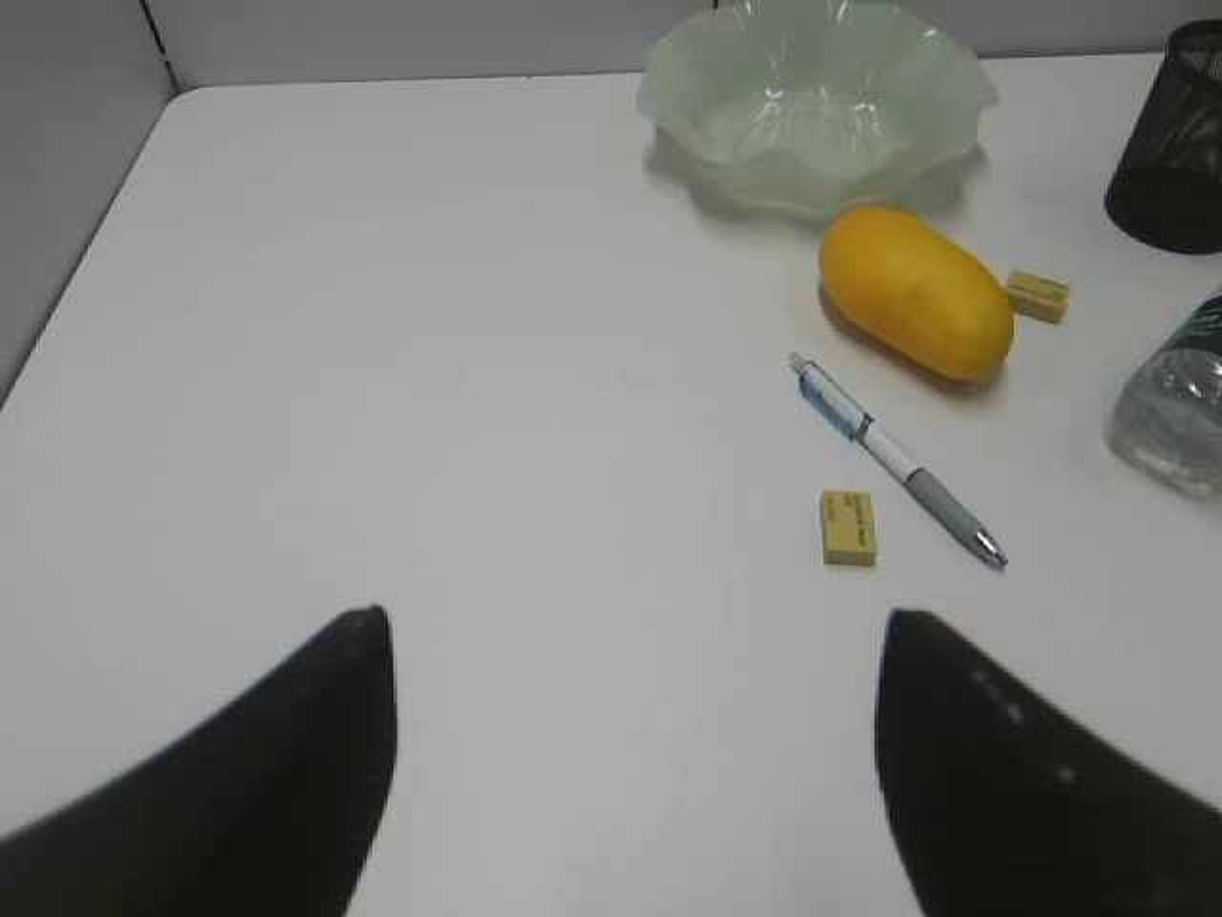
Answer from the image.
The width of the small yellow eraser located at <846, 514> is 2.2 cm.
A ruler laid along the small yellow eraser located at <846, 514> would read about 3.3 cm.
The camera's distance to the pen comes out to 46.7 cm.
